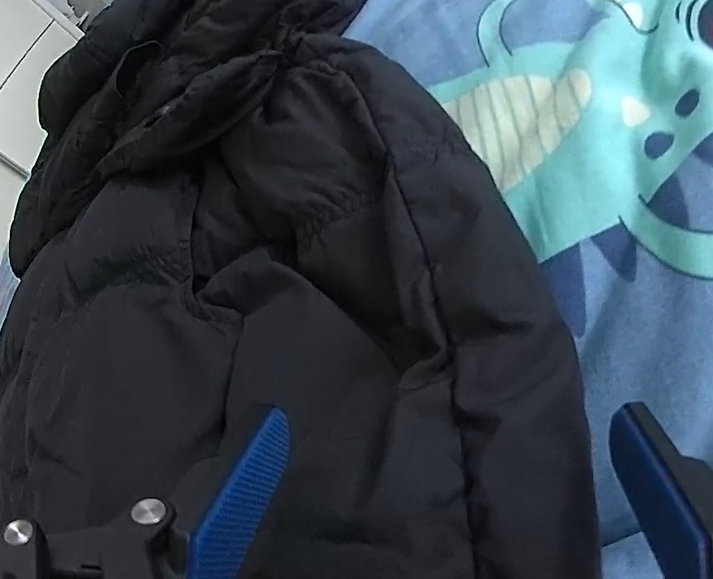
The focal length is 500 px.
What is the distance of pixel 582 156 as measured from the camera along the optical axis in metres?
0.178

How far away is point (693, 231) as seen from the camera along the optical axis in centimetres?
14.1

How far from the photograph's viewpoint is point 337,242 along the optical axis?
18.8 centimetres

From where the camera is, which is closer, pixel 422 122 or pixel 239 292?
pixel 422 122

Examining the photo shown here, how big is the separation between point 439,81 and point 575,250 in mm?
120

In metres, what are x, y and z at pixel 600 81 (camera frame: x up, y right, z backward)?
(0.091, 0.102, -0.184)

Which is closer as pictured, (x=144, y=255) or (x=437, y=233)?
(x=437, y=233)

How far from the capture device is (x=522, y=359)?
12.2cm

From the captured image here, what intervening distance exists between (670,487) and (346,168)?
16.1cm

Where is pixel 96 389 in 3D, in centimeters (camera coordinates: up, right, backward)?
(-4.2, -11.3, -19.1)

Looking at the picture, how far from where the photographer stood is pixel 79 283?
0.883 ft

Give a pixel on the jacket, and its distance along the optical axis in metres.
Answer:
(294, 296), 0.190 metres

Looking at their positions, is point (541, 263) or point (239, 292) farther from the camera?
point (239, 292)

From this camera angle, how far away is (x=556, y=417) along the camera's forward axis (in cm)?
11.0

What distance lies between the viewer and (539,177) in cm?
18.5

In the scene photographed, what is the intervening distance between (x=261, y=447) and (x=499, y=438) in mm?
53

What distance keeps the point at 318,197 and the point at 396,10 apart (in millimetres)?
179

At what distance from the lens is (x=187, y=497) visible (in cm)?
8.0
